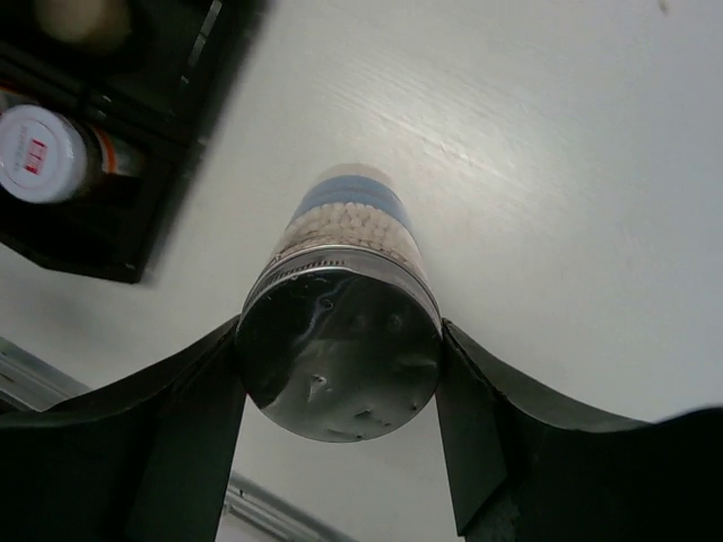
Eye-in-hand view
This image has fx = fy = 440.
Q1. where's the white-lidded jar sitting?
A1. in the black bin

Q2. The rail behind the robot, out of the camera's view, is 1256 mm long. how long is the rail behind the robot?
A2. The rail behind the robot is 1256 mm long.

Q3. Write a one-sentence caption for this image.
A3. A dark gripper holds a container with a shiny metal end above a pale surface, near a black bin.

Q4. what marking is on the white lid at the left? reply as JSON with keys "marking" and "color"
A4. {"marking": "small printed label", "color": "red"}

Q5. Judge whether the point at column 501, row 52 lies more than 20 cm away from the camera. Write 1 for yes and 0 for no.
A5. 1

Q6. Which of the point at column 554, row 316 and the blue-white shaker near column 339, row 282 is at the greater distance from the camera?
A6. The point at column 554, row 316

